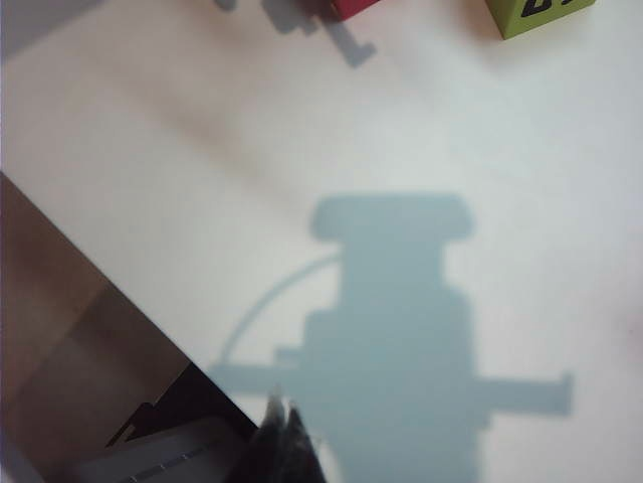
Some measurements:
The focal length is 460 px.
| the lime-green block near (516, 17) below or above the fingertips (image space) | above |
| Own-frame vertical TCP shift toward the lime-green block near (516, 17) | up |
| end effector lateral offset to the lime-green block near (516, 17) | 10.4cm to the right |
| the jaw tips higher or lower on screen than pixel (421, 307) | lower |
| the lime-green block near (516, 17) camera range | 24.1cm |
